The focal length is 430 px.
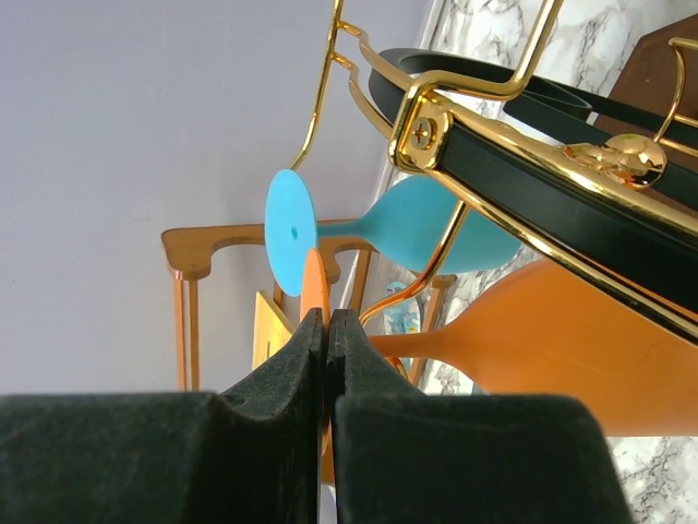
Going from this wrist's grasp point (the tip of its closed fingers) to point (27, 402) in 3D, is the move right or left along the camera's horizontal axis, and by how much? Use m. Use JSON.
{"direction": "left", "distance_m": 0.019}

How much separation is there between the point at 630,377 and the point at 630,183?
0.07 metres

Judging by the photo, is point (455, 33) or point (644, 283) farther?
point (455, 33)

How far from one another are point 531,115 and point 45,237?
52.2 cm

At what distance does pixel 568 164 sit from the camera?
0.08 m

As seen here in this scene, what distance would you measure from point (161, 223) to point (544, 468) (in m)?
0.57

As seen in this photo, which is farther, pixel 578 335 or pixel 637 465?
pixel 637 465

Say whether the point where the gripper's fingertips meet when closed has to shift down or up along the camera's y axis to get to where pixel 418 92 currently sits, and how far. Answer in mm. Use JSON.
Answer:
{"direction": "up", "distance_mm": 60}

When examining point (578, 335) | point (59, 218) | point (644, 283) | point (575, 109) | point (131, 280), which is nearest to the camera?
point (644, 283)

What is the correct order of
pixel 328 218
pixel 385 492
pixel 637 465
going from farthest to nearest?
pixel 328 218
pixel 637 465
pixel 385 492

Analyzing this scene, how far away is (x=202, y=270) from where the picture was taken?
438 millimetres

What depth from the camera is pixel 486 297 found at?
0.573ft

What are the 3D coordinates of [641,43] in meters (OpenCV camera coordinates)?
(0.213, -0.161, 0.310)

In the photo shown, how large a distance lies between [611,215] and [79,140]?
503mm

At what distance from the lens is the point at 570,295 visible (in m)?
0.16

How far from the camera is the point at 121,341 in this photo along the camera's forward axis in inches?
24.38

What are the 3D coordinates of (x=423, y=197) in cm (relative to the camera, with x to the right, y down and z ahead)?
(4.8, -4.4, 28.3)

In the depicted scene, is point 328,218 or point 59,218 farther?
point 328,218

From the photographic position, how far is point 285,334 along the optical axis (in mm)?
564

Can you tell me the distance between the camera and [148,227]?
53.1cm

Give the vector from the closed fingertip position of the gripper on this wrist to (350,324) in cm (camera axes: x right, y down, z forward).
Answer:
(0.7, -0.1, -2.4)

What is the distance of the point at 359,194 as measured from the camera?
0.64m

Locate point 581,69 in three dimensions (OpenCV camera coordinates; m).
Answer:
(0.195, -0.164, 0.359)

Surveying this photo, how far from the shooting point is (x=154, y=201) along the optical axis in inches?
20.24

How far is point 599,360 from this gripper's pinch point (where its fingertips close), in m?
0.10

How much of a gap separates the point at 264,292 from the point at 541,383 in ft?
1.68

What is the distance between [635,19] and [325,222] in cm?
38.7
